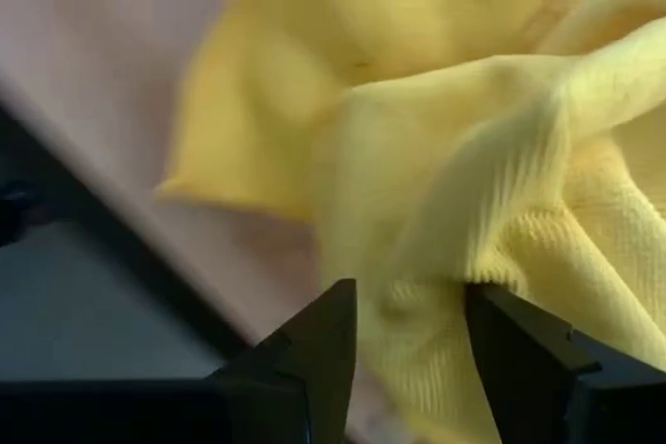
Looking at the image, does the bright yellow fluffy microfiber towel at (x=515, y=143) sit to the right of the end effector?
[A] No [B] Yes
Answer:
B
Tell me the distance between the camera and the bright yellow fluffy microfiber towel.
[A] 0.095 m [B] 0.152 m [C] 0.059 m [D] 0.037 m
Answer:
A
